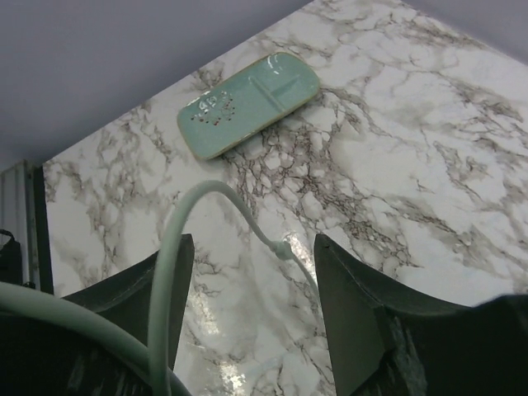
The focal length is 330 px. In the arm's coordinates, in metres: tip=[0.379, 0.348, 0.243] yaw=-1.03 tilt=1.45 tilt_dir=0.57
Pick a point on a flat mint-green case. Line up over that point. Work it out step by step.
Flat mint-green case: at (247, 103)
Spot straight below the gripper: (315, 333)
Gap right in the picture ≈ -0.073 m
Gap up in the picture ≈ 0.345 m
Picture right, in the arm's axes = (cos(yaw), sin(yaw)) = (cos(-1.03), sin(-1.03)) = (0.515, -0.857)
Picture up, in the arm's axes = (-sin(yaw), cos(yaw)) = (0.857, 0.515)
Move = gap right × picture right + gap up × picture up = -0.073 × (0.515, -0.857) + 0.345 × (0.857, 0.515) = (0.258, 0.240) m
Target = tip + move = (0.379, 0.348) + (0.258, 0.240) = (0.637, 0.588) m
Length of the move = √(0.258² + 0.240²) = 0.352 m
Already lined up (within 0.02 m)? 0.352 ≥ 0.02, so no
